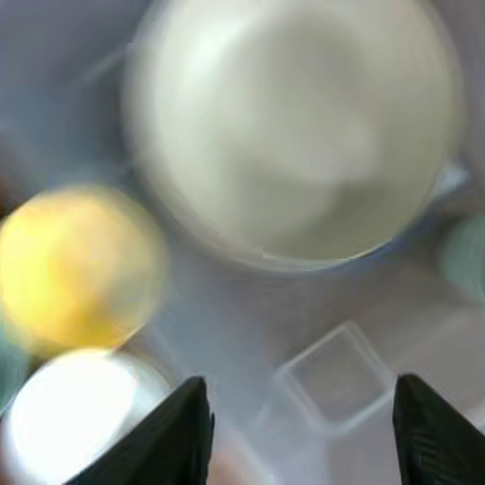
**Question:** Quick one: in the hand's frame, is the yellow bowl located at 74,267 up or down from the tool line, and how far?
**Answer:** 3.8 in down.

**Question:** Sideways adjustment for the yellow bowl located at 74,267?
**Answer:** 7.3 in left.

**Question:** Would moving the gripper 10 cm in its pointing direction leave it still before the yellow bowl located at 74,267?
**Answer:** Yes.

